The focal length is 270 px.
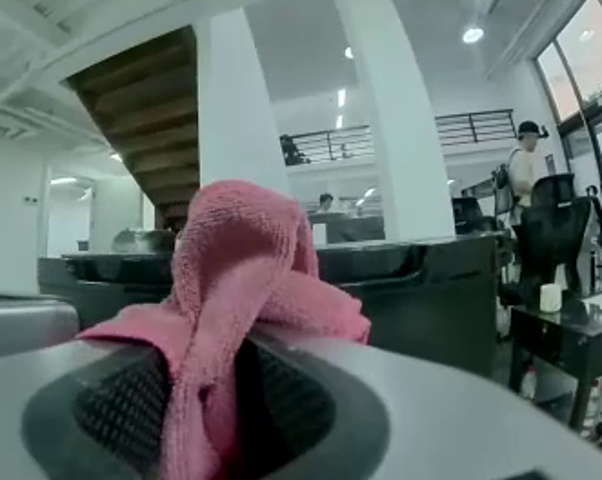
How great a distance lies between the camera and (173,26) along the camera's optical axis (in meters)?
1.315

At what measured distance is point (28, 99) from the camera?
1539 mm

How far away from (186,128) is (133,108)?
553 mm

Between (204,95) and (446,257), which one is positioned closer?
(446,257)

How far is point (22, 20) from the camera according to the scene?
792 mm

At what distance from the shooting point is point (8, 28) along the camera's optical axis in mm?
851

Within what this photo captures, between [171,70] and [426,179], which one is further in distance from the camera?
[171,70]

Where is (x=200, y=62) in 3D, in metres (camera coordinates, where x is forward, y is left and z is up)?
(1.362, 0.550, 1.070)

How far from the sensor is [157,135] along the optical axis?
2286 millimetres

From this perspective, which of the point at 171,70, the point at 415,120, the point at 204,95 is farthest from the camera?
the point at 171,70

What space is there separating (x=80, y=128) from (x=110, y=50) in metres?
1.492

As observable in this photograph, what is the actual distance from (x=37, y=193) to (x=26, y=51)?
6.349ft

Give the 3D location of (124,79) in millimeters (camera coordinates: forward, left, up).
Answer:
(1720, 1424, 1350)

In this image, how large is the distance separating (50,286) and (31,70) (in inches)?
95.75

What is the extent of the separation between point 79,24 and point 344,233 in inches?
93.05

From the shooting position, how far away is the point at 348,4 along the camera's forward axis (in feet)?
3.439

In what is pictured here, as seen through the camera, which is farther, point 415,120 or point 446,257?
point 415,120

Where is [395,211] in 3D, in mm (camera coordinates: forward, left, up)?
(1093, -364, 99)

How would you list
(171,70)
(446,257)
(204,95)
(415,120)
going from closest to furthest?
(446,257) < (415,120) < (204,95) < (171,70)

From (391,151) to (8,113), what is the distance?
3.292 m

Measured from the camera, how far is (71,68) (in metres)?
1.338

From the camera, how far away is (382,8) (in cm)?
103.9

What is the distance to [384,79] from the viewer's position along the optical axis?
104.7 cm
